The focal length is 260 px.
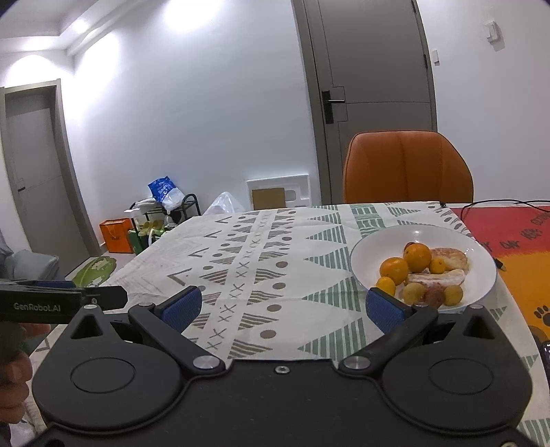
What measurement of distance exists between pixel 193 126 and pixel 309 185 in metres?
1.011

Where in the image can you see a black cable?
(495, 200)

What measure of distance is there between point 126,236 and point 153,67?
158.6 centimetres

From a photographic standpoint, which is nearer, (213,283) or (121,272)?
(213,283)

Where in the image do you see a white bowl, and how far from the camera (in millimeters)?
(378, 251), 367 millimeters

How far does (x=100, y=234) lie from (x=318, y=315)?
9.601 feet

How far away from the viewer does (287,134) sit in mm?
1719

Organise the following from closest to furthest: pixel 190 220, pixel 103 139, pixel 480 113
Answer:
pixel 190 220 → pixel 480 113 → pixel 103 139

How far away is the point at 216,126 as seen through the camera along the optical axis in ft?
5.831

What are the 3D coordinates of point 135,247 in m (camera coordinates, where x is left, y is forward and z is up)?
(1.402, 2.156, -0.196)

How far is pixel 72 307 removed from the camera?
0.396 ft

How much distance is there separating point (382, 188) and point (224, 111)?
139.4 centimetres

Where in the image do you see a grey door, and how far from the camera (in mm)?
(371, 96), 1499 mm

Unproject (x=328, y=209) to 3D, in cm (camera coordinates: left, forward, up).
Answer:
(-10.7, 59.5, 4.0)

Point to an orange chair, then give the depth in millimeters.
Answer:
(407, 167), 798 millimeters

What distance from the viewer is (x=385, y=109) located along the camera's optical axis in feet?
4.970

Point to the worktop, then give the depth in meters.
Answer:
(261, 248), 0.464 meters

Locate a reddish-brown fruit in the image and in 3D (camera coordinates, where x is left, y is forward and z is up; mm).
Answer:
[434,296], at (-176, 252, -81)

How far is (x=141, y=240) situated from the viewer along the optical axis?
207.4 centimetres

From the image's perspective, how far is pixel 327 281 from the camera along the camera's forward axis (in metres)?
0.352

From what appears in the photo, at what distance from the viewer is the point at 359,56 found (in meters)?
1.397

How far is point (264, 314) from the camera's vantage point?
31.2 centimetres

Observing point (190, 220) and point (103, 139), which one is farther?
point (103, 139)
